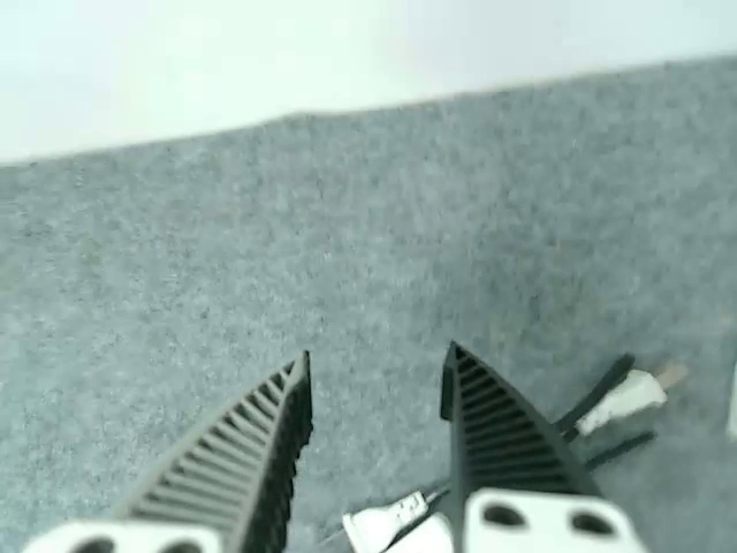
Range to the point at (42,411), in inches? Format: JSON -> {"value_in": 11.6}
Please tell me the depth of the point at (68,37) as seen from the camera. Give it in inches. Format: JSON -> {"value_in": 10.7}
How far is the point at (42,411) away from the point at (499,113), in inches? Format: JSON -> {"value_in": 12.7}
